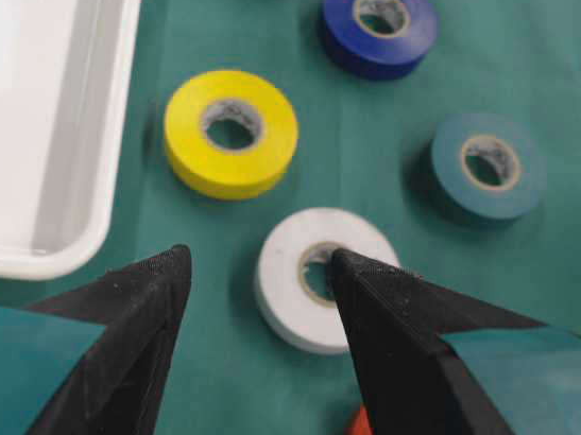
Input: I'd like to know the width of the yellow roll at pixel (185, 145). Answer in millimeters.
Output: 67
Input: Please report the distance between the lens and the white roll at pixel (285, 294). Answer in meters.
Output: 0.312
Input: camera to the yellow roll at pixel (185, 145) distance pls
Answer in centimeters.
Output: 33.4
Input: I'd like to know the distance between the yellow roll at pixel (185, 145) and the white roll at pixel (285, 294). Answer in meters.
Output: 0.089
